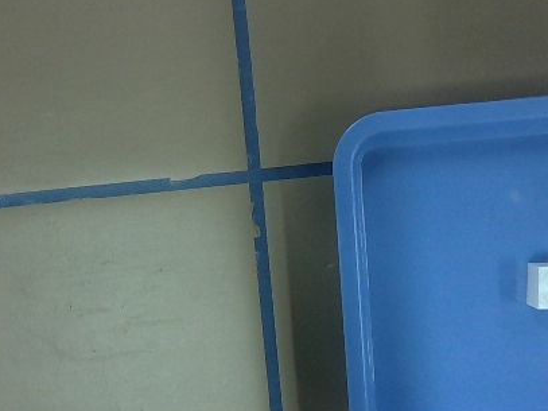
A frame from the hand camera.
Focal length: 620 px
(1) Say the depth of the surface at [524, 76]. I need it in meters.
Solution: 0.483 m
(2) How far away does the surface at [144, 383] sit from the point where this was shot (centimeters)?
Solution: 47.9 cm
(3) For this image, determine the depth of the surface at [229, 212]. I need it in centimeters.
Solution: 47.5 cm
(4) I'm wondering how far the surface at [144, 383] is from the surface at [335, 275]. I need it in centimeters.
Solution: 17.2 cm
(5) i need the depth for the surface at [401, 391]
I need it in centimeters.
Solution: 49.0 cm
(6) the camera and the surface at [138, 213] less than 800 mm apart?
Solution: Yes
